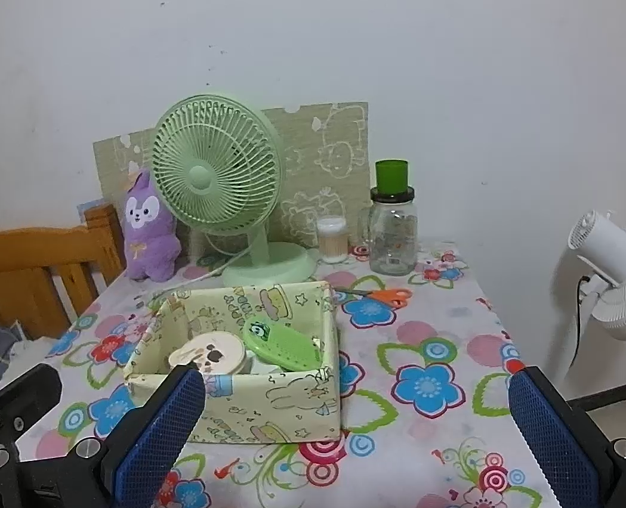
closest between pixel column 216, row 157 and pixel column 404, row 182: pixel column 216, row 157
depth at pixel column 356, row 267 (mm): 651
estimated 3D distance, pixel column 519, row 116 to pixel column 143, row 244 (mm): 779
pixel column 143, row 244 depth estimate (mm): 663
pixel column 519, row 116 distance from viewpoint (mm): 610
